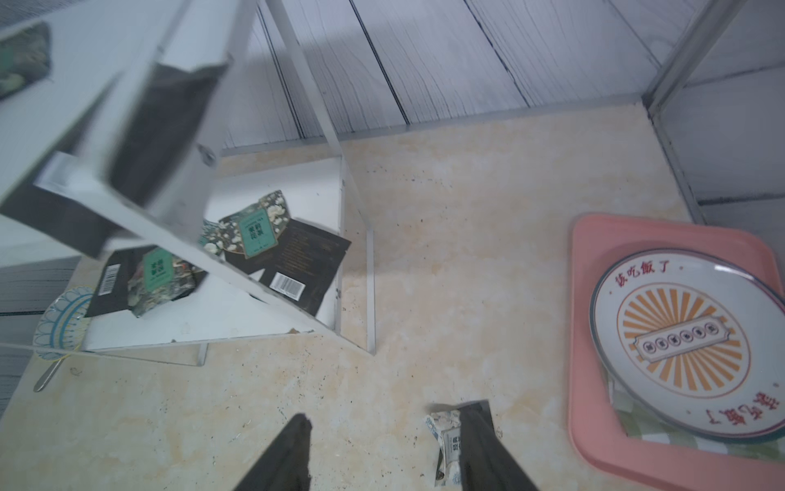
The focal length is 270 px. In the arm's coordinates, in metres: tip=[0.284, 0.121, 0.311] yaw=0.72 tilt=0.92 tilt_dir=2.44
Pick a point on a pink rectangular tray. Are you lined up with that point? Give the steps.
Pink rectangular tray: pixel (582, 340)
Going straight down, the gripper lands at: (432, 407)
Gap right in the picture ~ 0.190 m
Gap up in the picture ~ 0.073 m
Picture right, in the arm's axes = (cos(yaw), sin(yaw)) = (cos(0.72), sin(0.72)) = (0.752, 0.659)
Picture up, in the arm's axes = (-sin(yaw), cos(yaw)) = (-0.659, 0.752)
Move = gap right * picture right + gap up * picture up = 0.190 * (0.752, 0.659) + 0.073 * (-0.659, 0.752) = (0.095, 0.180) m
Target = tip + move = (0.284, 0.121) + (0.095, 0.180) = (0.379, 0.301) m
Length of the move = sqrt(0.095**2 + 0.180**2) = 0.204 m
Lined up (within 0.02 m)? 0.204 >= 0.02, so no
